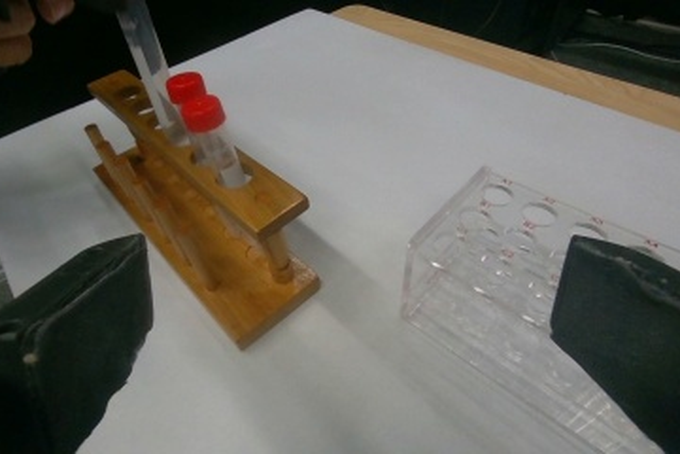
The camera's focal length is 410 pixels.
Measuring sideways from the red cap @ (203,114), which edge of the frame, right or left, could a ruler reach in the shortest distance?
left

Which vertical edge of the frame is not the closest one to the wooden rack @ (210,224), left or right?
right

